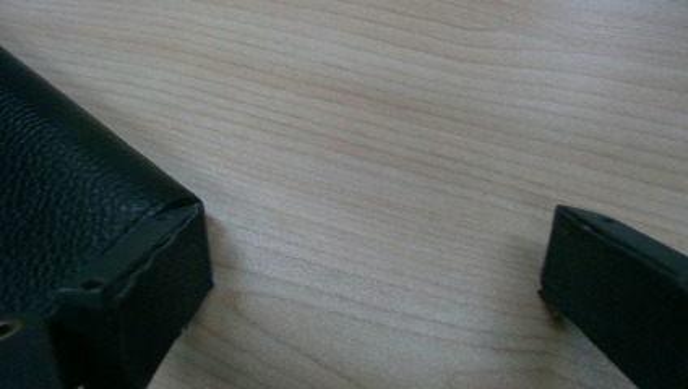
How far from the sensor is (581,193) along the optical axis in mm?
107

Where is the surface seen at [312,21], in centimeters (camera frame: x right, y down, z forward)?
(-1.3, -7.0, 14.4)

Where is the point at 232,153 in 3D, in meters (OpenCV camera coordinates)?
(-0.036, -0.013, 0.115)

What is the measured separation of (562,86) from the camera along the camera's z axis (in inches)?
4.99

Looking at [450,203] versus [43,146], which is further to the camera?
[450,203]

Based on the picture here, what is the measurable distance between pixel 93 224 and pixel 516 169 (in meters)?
0.115

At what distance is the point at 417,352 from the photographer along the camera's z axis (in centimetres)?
8.8

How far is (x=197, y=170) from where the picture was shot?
0.368 ft

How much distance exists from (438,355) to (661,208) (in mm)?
82

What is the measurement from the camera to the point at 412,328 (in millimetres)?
91

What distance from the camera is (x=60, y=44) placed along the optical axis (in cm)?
13.9

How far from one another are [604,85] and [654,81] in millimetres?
18

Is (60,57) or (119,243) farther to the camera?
(60,57)

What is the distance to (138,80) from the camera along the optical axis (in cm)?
13.0

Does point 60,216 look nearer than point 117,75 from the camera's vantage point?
Yes

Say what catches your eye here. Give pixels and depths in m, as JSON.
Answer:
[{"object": "case", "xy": [65, 185], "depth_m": 0.077}]

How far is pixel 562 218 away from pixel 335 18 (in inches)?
4.52

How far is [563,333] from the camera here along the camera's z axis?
90mm
